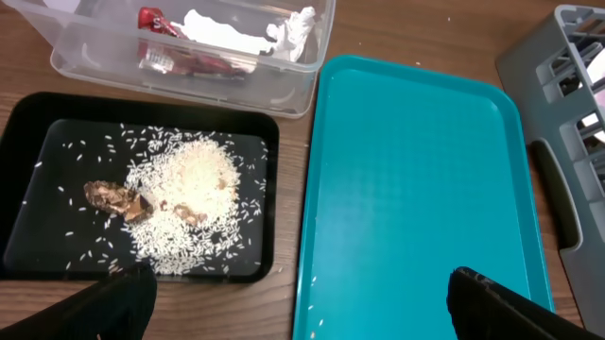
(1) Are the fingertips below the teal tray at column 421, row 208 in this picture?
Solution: Yes
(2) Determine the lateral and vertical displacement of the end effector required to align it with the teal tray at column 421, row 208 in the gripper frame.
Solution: Right 14.7 cm, then down 13.9 cm
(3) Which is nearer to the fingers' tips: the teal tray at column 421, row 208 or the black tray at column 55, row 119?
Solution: The teal tray
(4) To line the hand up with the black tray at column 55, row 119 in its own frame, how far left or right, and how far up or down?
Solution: Left 27.9 cm, then down 2.6 cm
